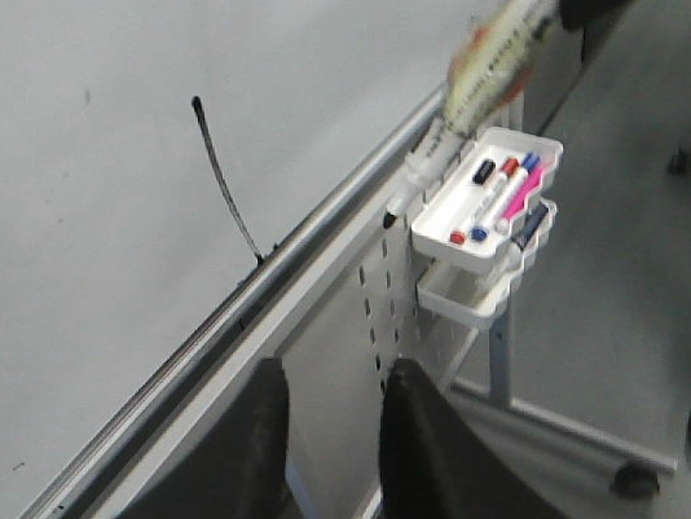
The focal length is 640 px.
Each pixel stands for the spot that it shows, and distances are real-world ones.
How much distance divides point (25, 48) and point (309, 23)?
190mm

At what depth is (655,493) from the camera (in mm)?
1154

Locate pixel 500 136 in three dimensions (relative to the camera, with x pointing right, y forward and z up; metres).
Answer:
(0.178, 0.732, 0.142)

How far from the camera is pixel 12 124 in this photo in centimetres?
25.2

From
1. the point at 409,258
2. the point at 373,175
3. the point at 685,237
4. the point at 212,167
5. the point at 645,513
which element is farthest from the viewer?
the point at 685,237

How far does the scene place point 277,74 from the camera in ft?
1.248

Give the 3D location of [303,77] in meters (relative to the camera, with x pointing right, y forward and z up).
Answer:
(-0.027, 0.402, 0.117)

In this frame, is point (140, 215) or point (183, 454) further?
point (140, 215)

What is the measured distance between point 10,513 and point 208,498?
28.8cm

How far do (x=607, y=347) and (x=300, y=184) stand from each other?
115.4cm

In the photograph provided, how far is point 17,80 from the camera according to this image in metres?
0.249

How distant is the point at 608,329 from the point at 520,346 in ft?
0.643

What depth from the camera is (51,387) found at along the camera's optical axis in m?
0.308

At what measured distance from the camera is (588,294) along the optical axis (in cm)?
150.6

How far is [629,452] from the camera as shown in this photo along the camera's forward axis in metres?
1.136

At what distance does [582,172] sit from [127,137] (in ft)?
5.637

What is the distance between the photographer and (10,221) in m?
0.264

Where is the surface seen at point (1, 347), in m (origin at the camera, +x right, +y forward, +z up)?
(-0.148, 0.278, -0.038)

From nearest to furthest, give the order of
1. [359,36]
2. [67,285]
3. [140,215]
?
[67,285] → [140,215] → [359,36]

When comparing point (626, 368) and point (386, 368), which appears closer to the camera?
point (386, 368)

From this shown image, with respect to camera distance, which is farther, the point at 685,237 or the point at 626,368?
the point at 685,237

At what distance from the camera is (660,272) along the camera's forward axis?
152.7 cm

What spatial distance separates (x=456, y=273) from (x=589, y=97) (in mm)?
1634
